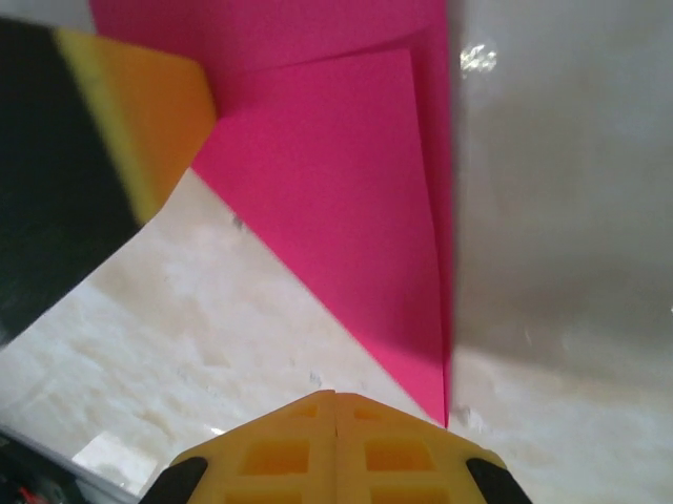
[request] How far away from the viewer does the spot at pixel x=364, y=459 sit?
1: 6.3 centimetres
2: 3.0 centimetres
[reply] 1: 6.3 centimetres
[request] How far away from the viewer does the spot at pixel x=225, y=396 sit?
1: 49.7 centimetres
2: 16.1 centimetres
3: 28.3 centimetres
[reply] 2: 16.1 centimetres
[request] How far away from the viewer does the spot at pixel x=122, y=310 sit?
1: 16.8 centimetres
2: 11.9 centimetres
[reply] 1: 16.8 centimetres
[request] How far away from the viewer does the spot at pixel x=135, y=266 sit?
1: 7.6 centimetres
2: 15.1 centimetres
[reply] 2: 15.1 centimetres
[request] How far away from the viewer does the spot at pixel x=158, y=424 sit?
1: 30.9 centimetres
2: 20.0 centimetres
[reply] 2: 20.0 centimetres
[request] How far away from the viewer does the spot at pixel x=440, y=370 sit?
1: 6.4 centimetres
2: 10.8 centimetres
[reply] 2: 10.8 centimetres
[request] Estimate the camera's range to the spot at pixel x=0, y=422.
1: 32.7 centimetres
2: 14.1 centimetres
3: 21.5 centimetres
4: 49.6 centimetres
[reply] 1: 32.7 centimetres
